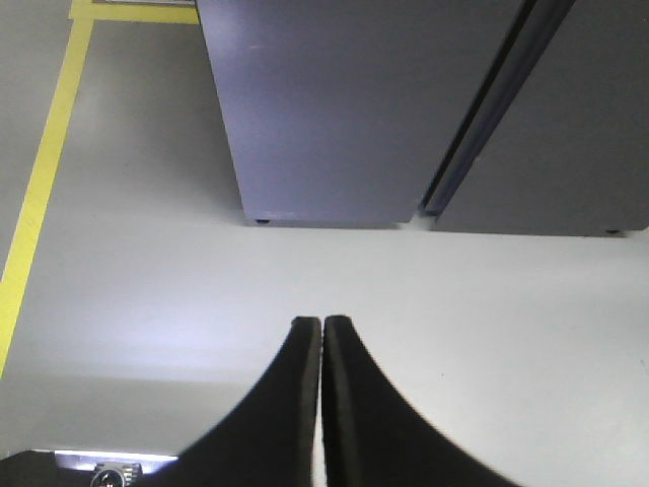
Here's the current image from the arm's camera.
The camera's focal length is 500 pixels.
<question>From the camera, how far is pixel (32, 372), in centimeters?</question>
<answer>Close to 100.3 cm.</answer>
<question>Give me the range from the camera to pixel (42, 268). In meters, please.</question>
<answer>Close to 1.085 m.</answer>
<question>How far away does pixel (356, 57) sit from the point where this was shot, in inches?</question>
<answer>I'd estimate 25.3 in.</answer>
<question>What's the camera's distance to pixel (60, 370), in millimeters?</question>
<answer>That's 1003 mm.</answer>
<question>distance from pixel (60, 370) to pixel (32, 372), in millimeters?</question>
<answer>Somewhere around 55 mm.</answer>
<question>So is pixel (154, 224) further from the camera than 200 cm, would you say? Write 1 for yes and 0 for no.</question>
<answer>0</answer>
